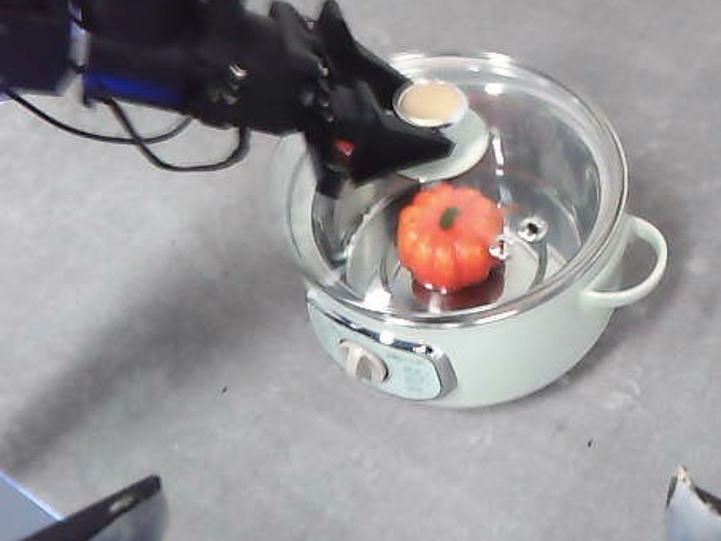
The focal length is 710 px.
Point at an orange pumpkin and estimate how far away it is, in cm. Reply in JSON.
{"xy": [450, 226], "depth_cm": 50.6}
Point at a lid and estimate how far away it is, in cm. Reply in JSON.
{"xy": [539, 153], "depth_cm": 54.3}
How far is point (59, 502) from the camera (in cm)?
56.3
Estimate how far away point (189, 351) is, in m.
0.617
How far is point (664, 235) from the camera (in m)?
0.614
